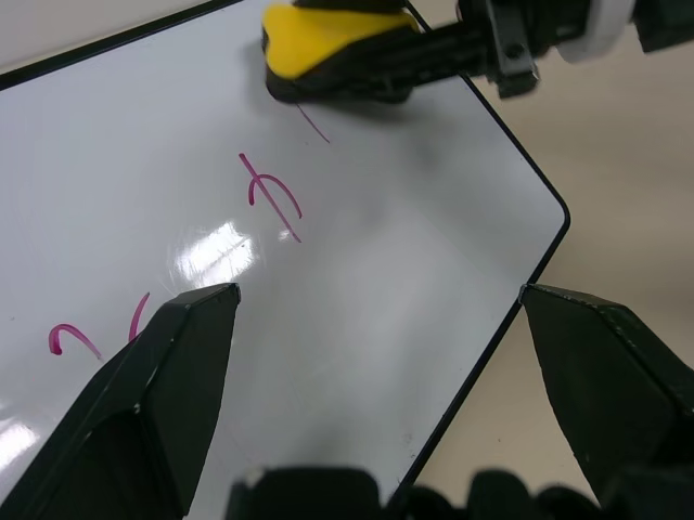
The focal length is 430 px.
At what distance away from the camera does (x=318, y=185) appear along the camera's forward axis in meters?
0.18

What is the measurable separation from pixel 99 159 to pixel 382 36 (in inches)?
4.39

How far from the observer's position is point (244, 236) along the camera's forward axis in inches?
6.36

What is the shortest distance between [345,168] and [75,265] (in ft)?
0.37

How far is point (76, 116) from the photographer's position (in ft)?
0.48

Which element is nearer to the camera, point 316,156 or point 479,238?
point 316,156

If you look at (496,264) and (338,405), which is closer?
(338,405)

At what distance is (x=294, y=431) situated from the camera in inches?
5.89

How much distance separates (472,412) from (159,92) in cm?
18.4

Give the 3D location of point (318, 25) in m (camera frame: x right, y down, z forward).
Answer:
(-0.011, -0.095, 0.169)

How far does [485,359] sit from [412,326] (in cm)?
4.1

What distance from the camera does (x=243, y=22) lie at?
7.46 inches

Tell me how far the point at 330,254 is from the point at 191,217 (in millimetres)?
56

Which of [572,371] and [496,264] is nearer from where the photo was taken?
[572,371]

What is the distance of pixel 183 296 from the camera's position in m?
0.09

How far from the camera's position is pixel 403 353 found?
179 millimetres

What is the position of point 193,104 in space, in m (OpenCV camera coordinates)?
(-0.060, -0.062, 0.167)

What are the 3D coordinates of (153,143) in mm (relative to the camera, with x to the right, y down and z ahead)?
(-70, -43, 155)

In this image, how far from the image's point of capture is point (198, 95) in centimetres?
16.9

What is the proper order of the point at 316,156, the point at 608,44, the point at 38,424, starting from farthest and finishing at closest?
1. the point at 316,156
2. the point at 608,44
3. the point at 38,424

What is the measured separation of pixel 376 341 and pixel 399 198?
70mm

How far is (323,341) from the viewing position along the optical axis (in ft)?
0.54

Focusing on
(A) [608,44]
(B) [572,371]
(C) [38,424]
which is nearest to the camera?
(B) [572,371]
